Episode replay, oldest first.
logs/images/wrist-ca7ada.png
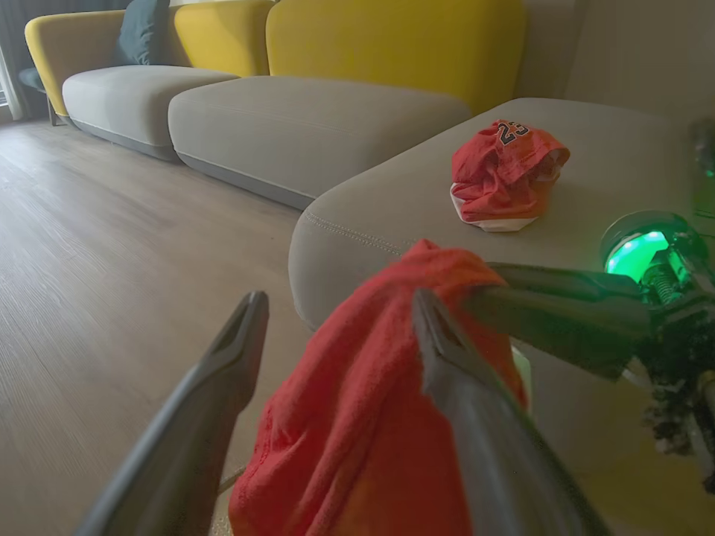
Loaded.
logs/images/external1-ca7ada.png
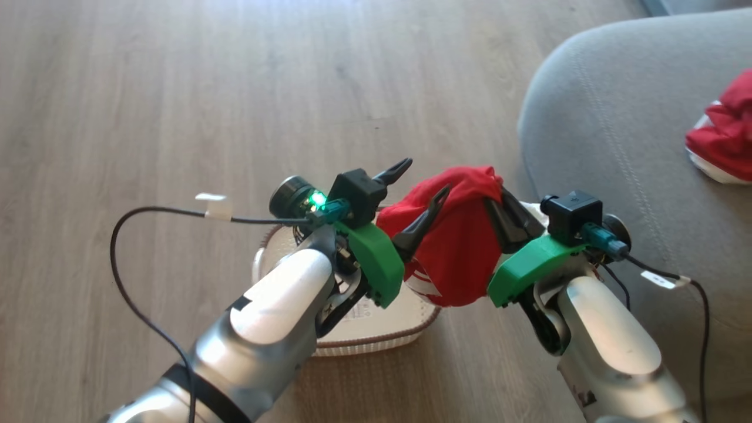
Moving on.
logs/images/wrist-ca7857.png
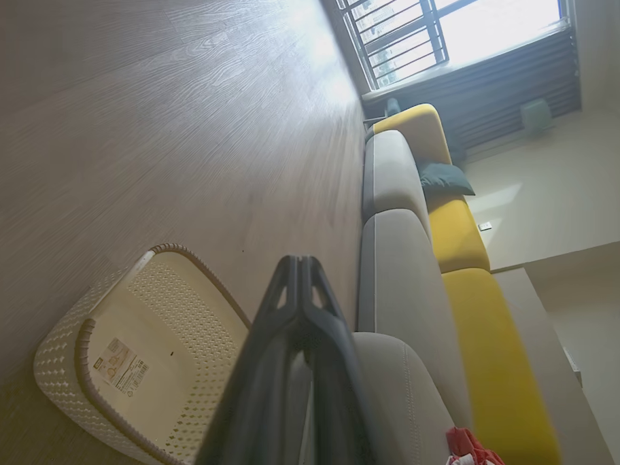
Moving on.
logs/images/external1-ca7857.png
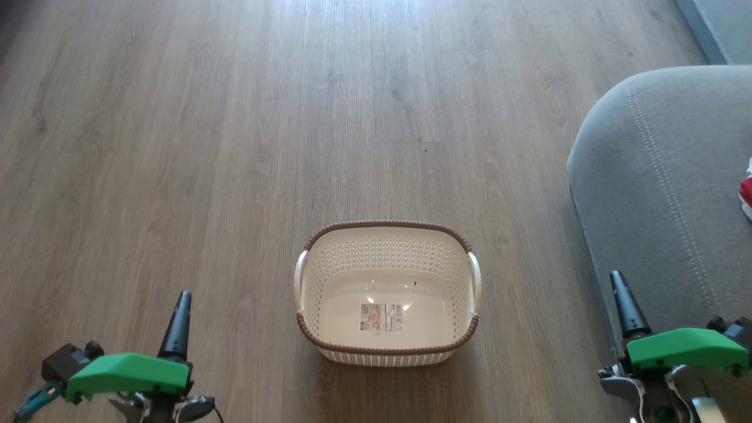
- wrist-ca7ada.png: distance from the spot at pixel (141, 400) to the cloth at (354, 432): 755 millimetres
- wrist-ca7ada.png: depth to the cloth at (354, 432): 119 millimetres
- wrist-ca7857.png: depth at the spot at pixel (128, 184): 615 millimetres
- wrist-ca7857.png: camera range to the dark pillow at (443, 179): 2662 millimetres
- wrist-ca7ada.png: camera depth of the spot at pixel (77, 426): 661 millimetres
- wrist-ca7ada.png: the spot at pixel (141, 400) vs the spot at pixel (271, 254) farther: the spot at pixel (271, 254)
